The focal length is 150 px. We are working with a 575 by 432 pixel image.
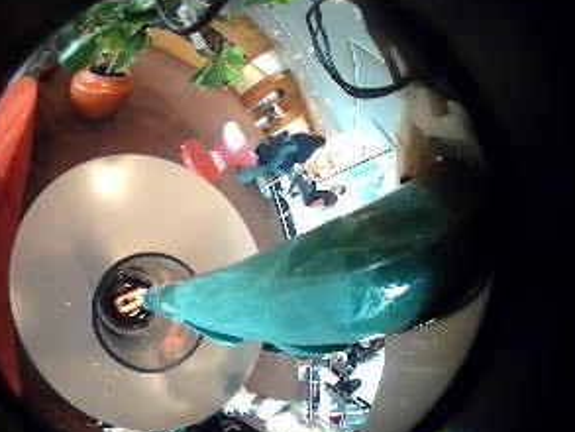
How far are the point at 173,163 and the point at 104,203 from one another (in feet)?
0.99

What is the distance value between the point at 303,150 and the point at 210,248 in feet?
7.92

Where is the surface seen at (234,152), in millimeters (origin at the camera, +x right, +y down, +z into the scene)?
(-444, -600, 1242)

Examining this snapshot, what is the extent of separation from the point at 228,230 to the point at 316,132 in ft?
16.73

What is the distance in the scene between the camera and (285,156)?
244.3 centimetres

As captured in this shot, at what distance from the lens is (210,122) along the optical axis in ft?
7.90

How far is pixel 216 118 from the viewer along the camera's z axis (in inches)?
107.06

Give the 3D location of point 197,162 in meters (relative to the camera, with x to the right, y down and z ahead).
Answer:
(-0.693, -0.470, 1.011)

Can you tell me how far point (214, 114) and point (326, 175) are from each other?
3259 millimetres

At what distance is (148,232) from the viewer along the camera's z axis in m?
0.26

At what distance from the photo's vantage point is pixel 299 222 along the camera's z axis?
11.484ft

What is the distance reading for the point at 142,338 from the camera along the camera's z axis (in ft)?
0.45

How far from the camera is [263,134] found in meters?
5.58

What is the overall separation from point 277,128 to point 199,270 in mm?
5912

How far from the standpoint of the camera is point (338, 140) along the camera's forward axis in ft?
14.15

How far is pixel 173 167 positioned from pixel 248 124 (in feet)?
16.55

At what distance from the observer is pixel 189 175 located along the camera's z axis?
18.81 inches

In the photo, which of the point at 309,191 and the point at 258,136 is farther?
the point at 258,136

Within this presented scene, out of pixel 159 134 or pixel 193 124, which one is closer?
pixel 159 134

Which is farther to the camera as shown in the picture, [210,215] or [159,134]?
[159,134]

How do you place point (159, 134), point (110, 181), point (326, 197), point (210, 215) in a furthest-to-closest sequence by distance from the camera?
1. point (326, 197)
2. point (159, 134)
3. point (210, 215)
4. point (110, 181)

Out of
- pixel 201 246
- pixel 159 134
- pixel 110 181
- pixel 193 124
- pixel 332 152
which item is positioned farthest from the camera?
pixel 332 152

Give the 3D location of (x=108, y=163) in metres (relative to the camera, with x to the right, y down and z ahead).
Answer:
(-0.453, -0.173, 0.189)
